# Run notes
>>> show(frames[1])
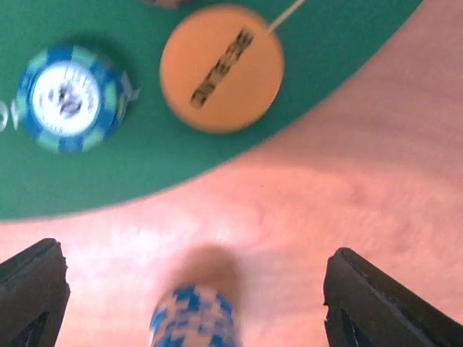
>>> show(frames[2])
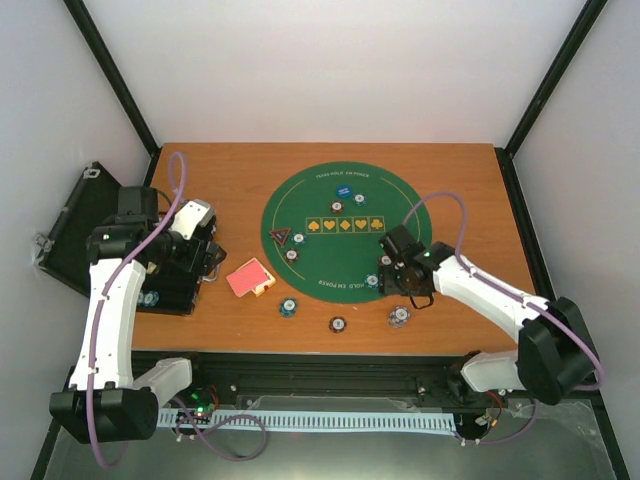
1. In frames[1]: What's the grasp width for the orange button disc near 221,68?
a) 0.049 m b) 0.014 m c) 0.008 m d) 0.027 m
a
